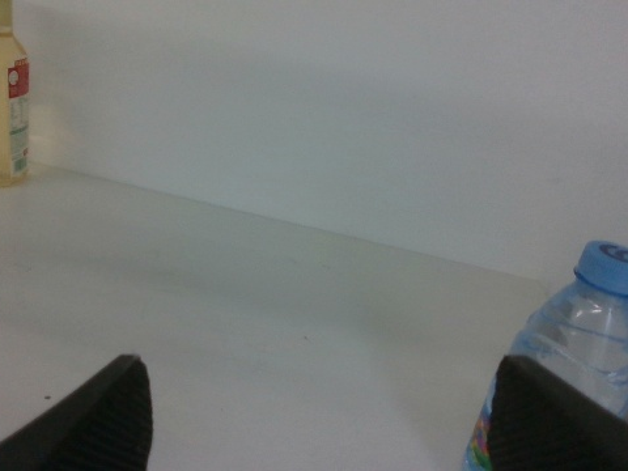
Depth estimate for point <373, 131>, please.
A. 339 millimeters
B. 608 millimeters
B.
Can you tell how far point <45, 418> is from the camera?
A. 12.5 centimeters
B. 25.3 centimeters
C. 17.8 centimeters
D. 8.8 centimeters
D.
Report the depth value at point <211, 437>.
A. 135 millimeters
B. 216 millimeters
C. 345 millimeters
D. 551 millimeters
C.
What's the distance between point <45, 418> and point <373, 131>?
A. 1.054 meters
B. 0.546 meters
B.
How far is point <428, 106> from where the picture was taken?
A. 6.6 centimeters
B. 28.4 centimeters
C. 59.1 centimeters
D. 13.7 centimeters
C.
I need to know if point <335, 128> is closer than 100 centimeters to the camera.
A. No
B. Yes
B.
